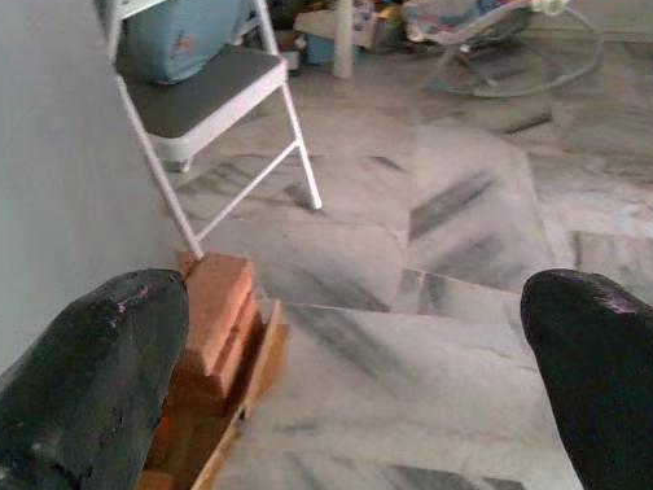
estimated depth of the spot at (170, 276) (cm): 9.4
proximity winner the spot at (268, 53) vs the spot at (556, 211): spot at (268, 53)
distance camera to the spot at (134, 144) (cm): 66.7
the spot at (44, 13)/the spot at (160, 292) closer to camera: spot at (160, 292)
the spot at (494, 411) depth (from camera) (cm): 90.0
